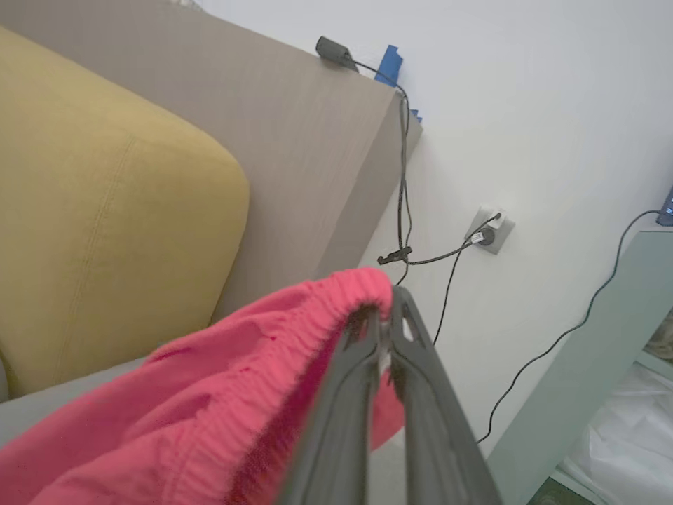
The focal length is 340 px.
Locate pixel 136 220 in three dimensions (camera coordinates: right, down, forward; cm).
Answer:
(-27.5, -4.4, 51.0)

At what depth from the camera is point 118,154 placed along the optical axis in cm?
48.7

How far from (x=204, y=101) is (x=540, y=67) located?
2.387 feet

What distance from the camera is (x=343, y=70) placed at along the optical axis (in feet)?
2.102

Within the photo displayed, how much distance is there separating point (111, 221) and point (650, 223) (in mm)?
952

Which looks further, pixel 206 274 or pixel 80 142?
pixel 206 274

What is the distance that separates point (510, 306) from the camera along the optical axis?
72.5 centimetres

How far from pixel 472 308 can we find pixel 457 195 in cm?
26.5

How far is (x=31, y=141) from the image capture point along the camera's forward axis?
19.59 inches

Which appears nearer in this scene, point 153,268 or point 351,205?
point 153,268

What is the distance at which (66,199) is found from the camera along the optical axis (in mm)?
473

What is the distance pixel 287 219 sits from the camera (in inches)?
27.64

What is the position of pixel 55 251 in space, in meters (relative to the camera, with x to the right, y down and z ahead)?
(-0.363, -0.001, 0.482)

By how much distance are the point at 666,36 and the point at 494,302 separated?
65.2cm

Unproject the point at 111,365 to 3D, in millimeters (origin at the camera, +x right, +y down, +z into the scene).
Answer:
(-364, 183, 587)

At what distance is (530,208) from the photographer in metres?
0.714

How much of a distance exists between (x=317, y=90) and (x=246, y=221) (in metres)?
0.288

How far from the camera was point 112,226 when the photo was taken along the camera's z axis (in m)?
0.491

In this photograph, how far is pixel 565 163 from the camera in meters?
0.686

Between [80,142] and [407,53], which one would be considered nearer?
[80,142]

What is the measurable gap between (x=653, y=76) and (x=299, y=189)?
75.7 centimetres
